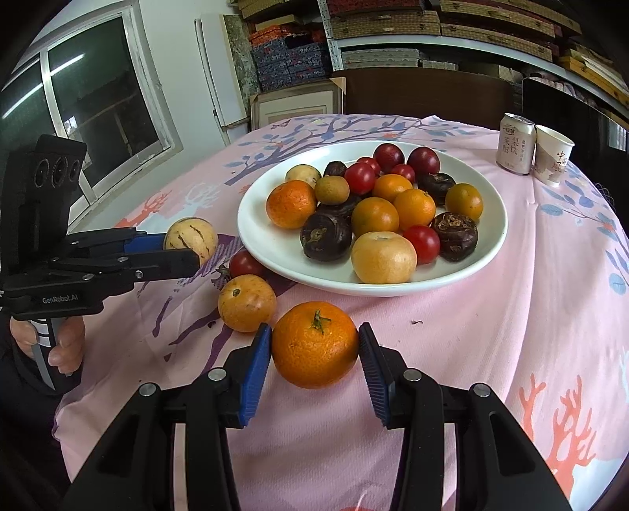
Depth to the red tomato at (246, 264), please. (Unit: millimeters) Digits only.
184
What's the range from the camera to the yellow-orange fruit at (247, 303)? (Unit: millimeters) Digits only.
150
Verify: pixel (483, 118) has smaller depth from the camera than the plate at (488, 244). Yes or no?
no
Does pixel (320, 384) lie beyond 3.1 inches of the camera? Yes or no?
yes
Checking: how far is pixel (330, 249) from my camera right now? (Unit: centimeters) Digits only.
17.4
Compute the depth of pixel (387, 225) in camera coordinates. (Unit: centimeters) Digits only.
16.9
